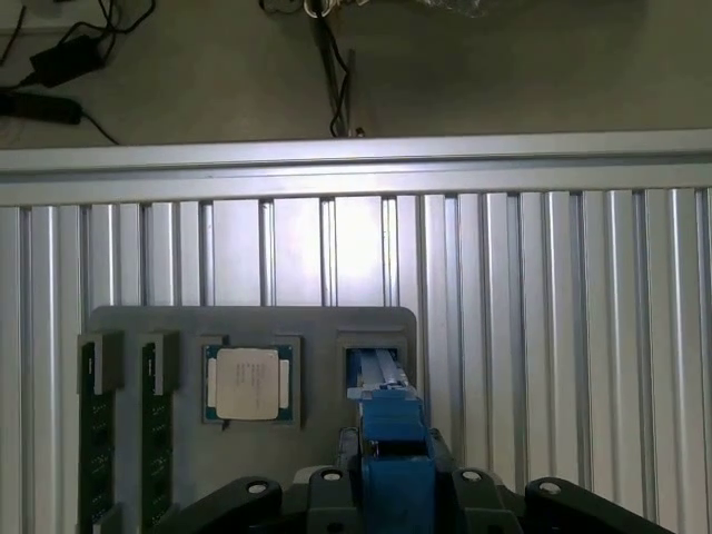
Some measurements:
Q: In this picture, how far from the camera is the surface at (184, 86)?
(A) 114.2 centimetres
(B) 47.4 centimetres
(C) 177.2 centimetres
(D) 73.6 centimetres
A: A
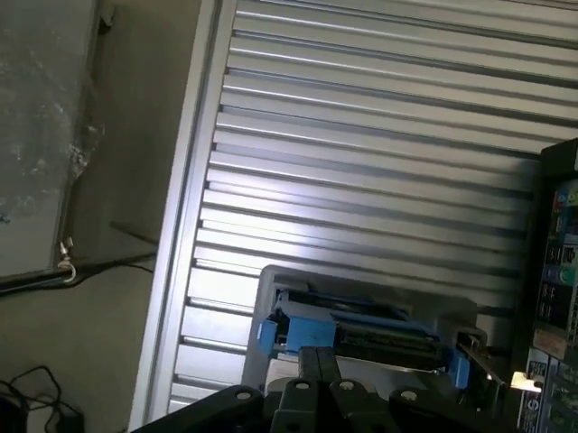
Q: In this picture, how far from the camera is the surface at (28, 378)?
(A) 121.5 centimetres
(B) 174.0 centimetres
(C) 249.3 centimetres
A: A
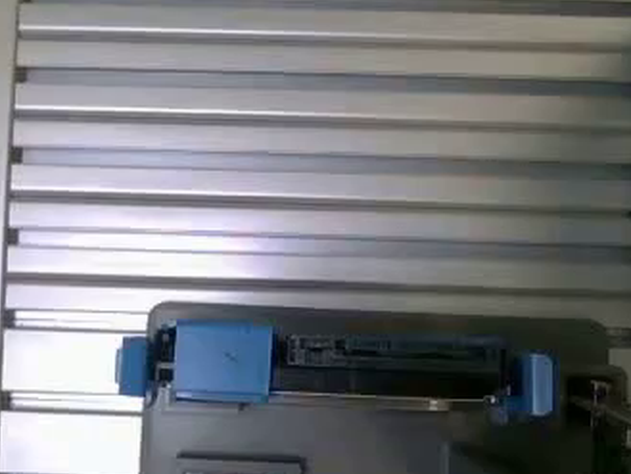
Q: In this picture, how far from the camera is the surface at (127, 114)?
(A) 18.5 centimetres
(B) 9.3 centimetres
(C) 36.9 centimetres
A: C
